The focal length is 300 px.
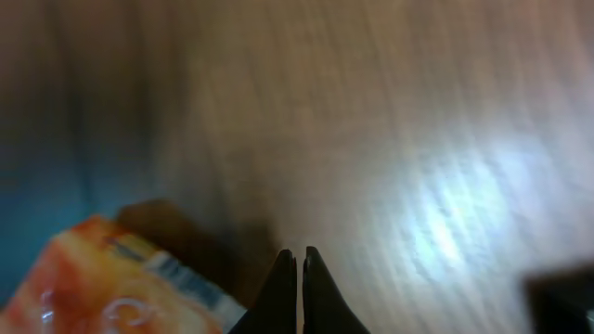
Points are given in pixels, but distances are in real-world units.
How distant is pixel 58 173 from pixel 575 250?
199mm

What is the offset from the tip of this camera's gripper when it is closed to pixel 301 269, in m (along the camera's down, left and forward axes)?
(0.005, -0.003, 0.020)

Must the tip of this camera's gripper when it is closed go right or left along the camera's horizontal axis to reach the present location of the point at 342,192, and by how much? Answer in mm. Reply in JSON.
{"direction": "right", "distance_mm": 18}

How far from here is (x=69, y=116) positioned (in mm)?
113

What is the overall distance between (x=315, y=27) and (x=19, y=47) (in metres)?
0.111

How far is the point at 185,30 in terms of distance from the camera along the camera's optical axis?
0.112 metres

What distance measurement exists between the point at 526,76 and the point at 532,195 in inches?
1.77

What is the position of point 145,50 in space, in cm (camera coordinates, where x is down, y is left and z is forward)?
(-4.3, 5.6, 11.2)

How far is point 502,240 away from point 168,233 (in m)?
0.127

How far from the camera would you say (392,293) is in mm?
115

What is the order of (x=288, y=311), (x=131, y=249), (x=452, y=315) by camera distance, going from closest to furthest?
(x=288, y=311) < (x=131, y=249) < (x=452, y=315)

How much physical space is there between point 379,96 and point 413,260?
63mm

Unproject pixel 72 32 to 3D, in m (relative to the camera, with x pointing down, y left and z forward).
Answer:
(-0.050, 0.083, 0.112)

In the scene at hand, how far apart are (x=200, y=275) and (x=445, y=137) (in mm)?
106

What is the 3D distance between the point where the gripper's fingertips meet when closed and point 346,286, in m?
0.030

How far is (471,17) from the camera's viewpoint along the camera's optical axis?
11.2cm

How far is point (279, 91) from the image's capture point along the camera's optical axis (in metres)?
0.113

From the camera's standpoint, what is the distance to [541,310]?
114mm

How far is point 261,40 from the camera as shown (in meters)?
0.113

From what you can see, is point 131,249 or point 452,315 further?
point 452,315

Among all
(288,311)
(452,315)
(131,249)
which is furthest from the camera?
(452,315)

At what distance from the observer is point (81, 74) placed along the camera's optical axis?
11.3 centimetres

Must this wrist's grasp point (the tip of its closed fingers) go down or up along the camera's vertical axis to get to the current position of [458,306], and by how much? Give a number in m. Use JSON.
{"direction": "down", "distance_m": 0.019}

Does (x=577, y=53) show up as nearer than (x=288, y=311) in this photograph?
No

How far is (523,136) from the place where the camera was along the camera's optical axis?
0.113 metres

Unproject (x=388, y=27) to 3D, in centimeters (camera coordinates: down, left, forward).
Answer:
(-5.2, -3.5, 11.2)
